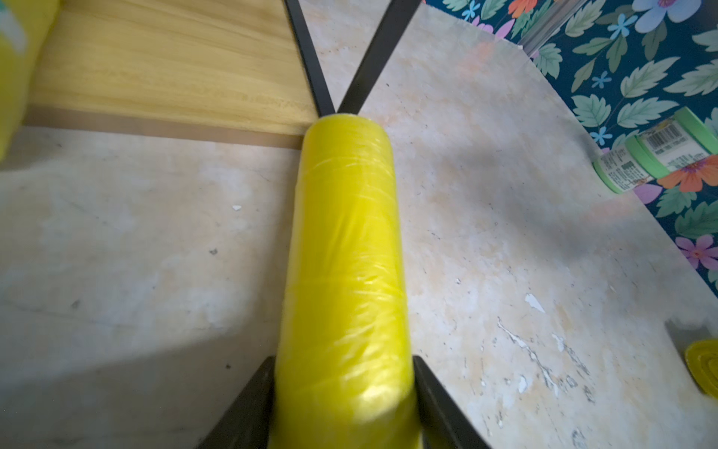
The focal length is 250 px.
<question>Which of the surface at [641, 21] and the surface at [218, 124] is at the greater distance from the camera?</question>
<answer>surface at [641, 21]</answer>
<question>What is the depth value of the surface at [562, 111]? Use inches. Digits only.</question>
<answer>18.9</answer>
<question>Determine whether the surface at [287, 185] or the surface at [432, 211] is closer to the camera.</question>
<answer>surface at [287, 185]</answer>
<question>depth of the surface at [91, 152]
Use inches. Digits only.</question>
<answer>4.3</answer>
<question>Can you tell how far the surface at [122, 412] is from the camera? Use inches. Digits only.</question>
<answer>3.2</answer>
